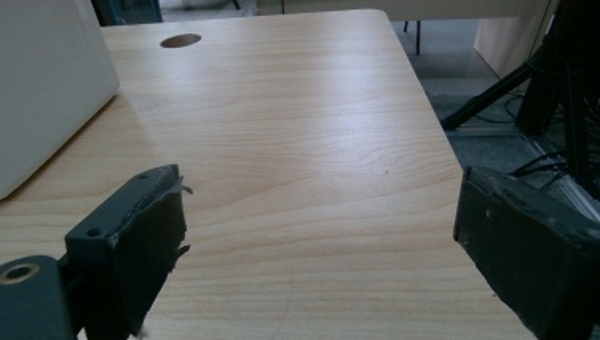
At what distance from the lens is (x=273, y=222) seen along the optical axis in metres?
0.17

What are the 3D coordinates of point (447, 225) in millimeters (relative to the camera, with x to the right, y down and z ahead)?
(69, 26, 165)

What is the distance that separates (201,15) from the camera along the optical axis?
9.693 ft

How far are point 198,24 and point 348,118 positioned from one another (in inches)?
12.56

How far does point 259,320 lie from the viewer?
0.442 ft

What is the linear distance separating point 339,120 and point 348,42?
15.9cm

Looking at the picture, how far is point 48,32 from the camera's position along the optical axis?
217 mm

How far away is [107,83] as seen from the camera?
0.28 metres

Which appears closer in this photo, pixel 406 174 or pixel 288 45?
pixel 406 174

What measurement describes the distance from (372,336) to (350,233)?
0.159 ft

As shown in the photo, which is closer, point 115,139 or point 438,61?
point 115,139

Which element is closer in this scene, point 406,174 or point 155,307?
point 155,307

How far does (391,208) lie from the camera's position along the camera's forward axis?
0.18 meters

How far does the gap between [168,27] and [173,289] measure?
41.4cm

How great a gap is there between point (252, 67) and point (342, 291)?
9.69 inches

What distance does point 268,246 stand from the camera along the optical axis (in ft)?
0.53

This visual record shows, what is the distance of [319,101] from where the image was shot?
0.27 metres

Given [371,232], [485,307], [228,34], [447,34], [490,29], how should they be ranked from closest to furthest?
[485,307] → [371,232] → [228,34] → [490,29] → [447,34]

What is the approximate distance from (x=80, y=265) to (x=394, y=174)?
0.16 m

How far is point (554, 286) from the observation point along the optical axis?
6.3 centimetres

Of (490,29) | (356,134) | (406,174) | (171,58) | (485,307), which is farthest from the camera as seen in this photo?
(490,29)

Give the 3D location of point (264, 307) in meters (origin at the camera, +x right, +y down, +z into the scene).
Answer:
(-0.014, 0.055, 0.139)

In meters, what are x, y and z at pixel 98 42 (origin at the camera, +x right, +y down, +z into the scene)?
(-0.157, -0.099, 0.262)
